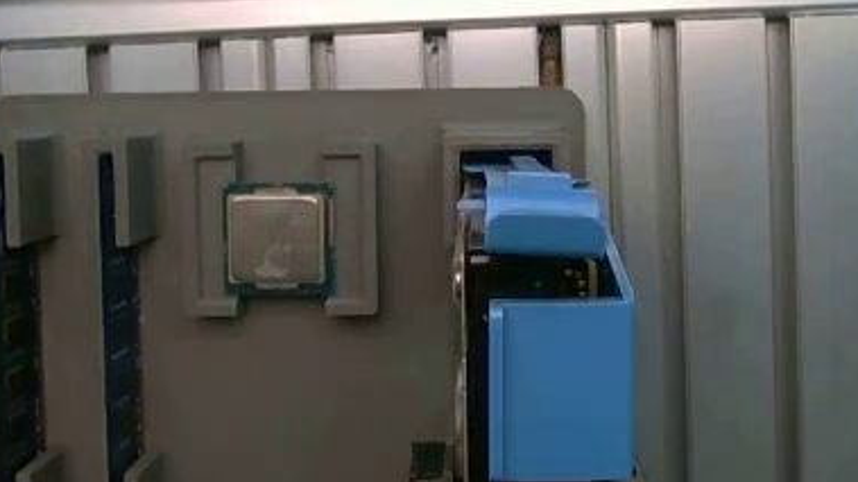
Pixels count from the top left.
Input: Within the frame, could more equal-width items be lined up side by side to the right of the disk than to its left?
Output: no
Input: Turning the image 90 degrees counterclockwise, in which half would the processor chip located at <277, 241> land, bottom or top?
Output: bottom
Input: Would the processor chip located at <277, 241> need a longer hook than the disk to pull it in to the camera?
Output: yes
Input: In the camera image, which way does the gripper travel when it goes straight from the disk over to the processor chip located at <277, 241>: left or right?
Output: left
